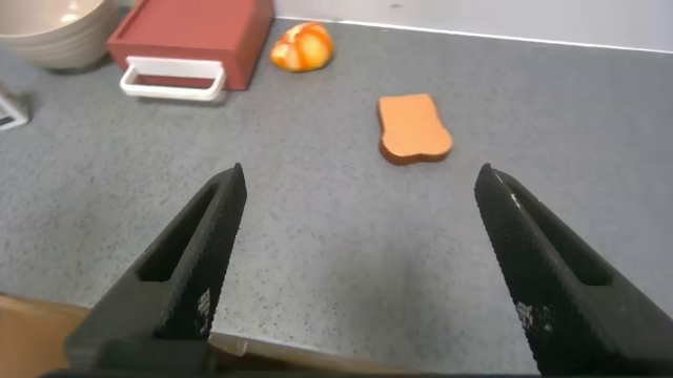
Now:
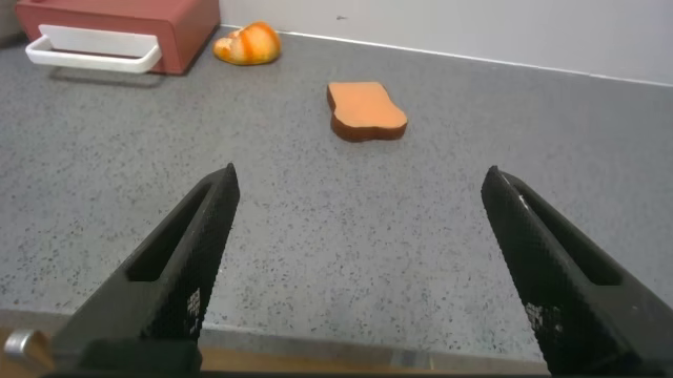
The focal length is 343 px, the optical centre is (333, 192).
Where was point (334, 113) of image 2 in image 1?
[383, 139]
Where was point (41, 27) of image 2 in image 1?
[128, 59]
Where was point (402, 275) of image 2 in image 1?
[429, 309]
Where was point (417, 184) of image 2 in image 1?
[455, 215]
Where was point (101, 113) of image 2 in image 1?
[183, 140]
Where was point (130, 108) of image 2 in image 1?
[206, 132]
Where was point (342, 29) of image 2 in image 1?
[397, 16]
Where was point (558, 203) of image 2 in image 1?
[594, 237]
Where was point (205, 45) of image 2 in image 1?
[262, 49]
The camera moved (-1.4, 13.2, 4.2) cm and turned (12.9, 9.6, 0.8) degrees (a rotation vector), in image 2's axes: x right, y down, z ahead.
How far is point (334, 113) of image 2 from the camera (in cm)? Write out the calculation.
Same point in image 1: (383, 139)
Lens distortion: small
Corrected for the turn = (383, 139) rotated by (-12.9, -9.6, -0.8) degrees = (325, 217)
Disparity in y = 217 - 113 = 104 px
Pixels from centre = 217 - 192 = 25 px
Depth = (focal length * move down - pixels from centre * move ahead) / disparity = (343 * 13.2 - 25 * 4.2) / 104 = (4527.6 - 105) / 104 = 4422.6 / 104 = 42.5 cm
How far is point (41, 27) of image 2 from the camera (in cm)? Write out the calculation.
Same point in image 1: (128, 59)
Lens distortion: small
Corrected for the turn = (128, 59) rotated by (-12.9, -9.6, -0.8) degrees = (56, 135)
Disparity in y = 135 - 27 = 108 px
Pixels from centre = 135 - 192 = -57 px
Depth = (focal length * move down - pixels from centre * move ahead) / disparity = (343 * 13.2 - (-57) * 4.2) / 108 = (4527.6 - (-239.4)) / 108 = 4767 / 108 = 44.1 cm
